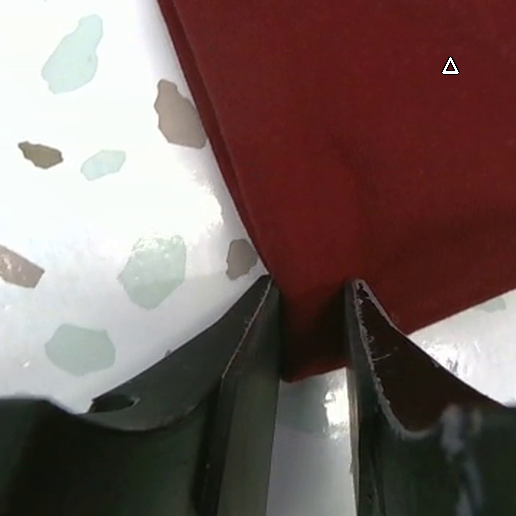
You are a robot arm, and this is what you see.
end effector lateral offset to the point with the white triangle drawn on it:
Right: 0.041 meters
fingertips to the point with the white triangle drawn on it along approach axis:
0.064 meters
